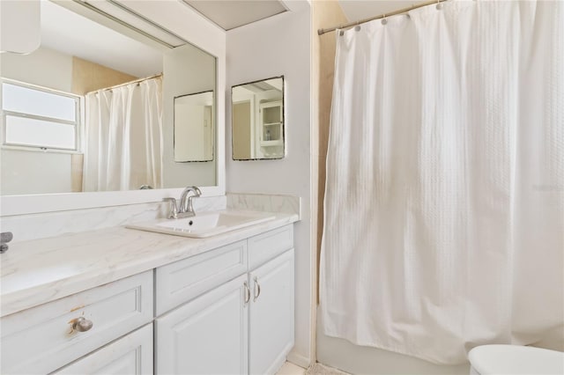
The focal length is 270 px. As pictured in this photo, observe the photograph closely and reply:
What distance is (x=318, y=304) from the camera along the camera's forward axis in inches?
64.9

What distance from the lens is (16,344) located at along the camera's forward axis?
1.78ft

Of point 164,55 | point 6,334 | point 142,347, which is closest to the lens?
point 6,334

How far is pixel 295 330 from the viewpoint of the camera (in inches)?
64.2

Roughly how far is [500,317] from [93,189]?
188cm

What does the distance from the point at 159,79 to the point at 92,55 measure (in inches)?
12.7

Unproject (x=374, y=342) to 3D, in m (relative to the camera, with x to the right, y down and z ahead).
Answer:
(0.50, 0.84, 1.47)

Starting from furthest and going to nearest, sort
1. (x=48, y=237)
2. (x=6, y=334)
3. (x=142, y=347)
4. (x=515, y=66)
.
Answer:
(x=515, y=66) > (x=48, y=237) > (x=142, y=347) > (x=6, y=334)

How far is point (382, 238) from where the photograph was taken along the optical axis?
147 centimetres

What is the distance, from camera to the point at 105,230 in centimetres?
115

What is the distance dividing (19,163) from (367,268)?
1572 mm

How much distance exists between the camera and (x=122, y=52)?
1293 millimetres

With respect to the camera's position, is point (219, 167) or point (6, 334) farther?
point (219, 167)

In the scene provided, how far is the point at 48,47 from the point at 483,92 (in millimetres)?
1823

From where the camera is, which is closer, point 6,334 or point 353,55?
point 6,334

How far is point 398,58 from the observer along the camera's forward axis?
4.72ft

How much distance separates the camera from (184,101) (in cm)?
161

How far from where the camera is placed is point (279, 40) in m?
1.63

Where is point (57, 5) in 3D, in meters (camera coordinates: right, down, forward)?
(-0.88, -0.71, 1.07)

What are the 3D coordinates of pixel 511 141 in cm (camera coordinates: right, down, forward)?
(102, -20, 121)

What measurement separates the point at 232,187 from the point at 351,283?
95 cm

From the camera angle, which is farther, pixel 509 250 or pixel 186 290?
pixel 509 250

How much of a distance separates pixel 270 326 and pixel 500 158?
52.7 inches
